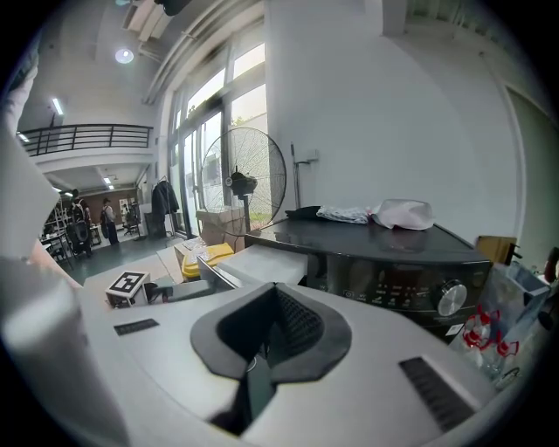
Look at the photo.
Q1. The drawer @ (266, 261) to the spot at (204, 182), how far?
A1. around 2.450 meters

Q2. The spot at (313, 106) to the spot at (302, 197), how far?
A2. around 0.729 meters

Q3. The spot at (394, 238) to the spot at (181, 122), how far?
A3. around 4.409 meters

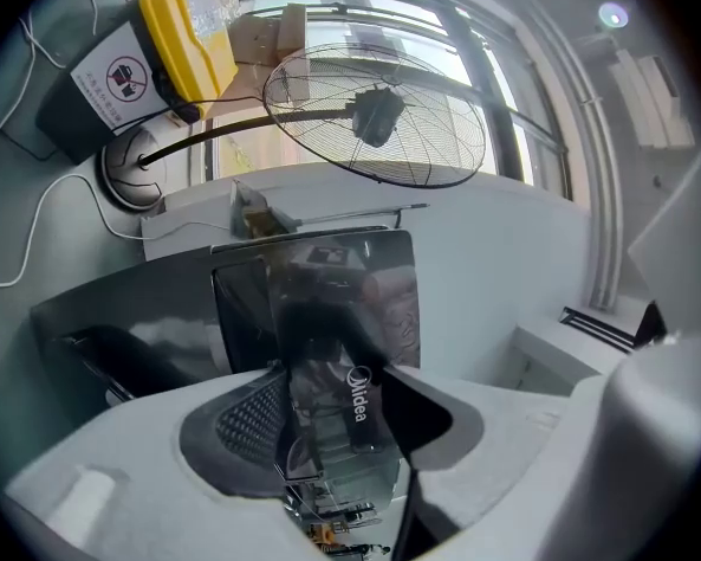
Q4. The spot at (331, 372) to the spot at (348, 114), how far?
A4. around 0.776 meters

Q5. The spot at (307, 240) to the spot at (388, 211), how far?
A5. around 0.824 meters

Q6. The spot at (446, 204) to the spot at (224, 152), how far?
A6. around 1.539 meters

